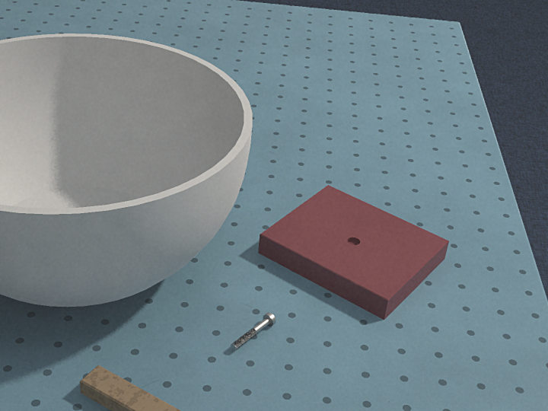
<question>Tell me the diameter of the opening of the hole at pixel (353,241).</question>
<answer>0.3 inches</answer>
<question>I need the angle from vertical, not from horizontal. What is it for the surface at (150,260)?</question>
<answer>13°</answer>
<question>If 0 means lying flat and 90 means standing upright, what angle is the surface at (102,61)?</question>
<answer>85°</answer>
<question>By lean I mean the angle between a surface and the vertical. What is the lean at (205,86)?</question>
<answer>3°</answer>
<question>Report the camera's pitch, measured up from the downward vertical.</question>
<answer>55°</answer>
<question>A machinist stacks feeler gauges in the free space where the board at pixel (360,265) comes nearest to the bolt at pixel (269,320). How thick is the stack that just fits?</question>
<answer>1.8 inches</answer>
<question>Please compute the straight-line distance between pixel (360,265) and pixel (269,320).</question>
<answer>2.7 inches</answer>
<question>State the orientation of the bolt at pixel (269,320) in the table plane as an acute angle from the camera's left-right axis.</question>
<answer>50°</answer>
